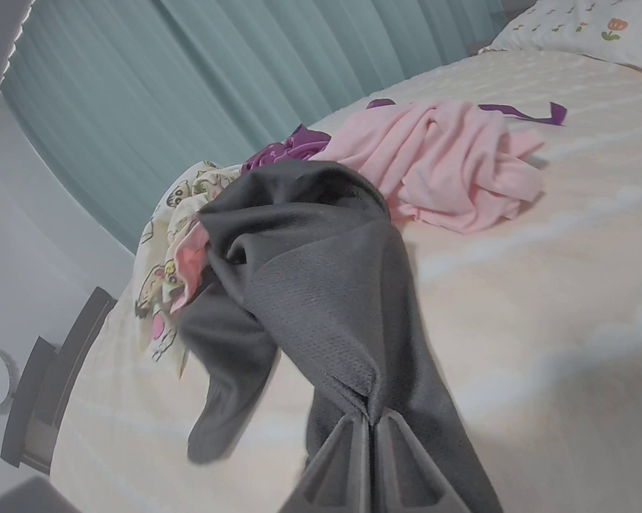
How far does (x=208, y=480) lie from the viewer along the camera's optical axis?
0.109 metres

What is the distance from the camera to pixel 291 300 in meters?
0.105

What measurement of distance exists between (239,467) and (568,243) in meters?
0.222

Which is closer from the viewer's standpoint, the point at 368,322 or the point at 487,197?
the point at 368,322

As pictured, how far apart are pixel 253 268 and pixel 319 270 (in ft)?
0.132

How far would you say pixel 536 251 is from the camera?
9.7 cm

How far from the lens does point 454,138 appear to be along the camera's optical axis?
0.407ft

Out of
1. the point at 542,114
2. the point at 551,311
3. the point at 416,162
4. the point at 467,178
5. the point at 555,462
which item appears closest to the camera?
the point at 555,462

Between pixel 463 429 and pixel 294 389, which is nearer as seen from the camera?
pixel 463 429

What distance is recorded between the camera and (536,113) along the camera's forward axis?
0.188 metres

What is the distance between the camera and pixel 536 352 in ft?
0.223

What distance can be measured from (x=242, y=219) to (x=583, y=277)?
0.645ft

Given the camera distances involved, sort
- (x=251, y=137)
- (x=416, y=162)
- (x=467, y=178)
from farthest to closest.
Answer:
(x=251, y=137) → (x=416, y=162) → (x=467, y=178)

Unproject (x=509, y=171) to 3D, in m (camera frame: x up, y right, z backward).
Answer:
(0.053, 0.106, -0.111)

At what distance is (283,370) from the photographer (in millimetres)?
138

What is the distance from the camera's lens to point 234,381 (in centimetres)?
13.0

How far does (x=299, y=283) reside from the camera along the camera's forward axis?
0.107 metres

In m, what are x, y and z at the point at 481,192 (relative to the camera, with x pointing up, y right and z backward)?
(0.040, 0.091, -0.120)

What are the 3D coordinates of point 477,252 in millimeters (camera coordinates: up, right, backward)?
(4, 87, -118)

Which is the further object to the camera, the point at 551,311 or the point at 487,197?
the point at 487,197

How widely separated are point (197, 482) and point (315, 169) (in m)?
0.223

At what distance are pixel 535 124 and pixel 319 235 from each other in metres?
0.251

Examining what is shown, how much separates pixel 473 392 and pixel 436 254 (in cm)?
8.2
